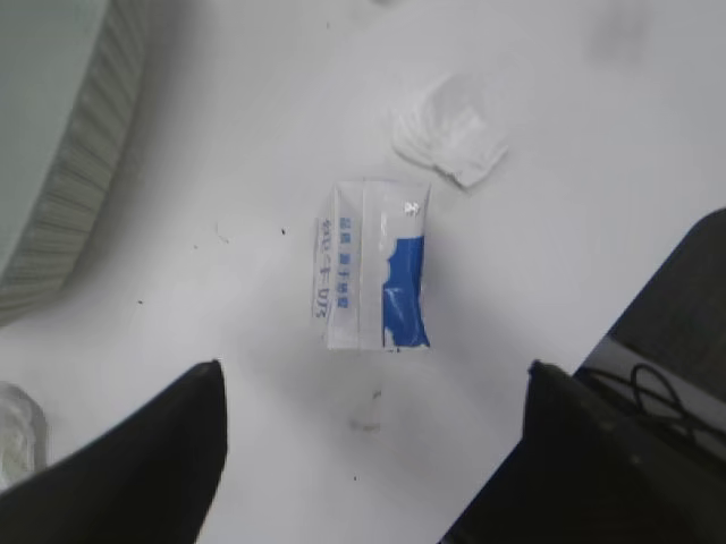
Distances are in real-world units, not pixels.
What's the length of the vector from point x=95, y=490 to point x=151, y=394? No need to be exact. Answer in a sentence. The estimated distance from point x=151, y=394 to point x=95, y=490 is 23 cm.
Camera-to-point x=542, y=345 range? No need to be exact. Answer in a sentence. The picture puts point x=542, y=345 at a depth of 32 cm.
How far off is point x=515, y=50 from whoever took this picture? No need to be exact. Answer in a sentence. Measured from the camera, point x=515, y=50 is 33 cm away.
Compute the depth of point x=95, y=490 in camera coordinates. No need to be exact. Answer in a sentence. The z-distance from the camera to point x=95, y=490 is 7 cm.
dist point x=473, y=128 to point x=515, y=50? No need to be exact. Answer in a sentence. The straight-line distance between point x=473, y=128 and point x=515, y=50 is 6 cm.
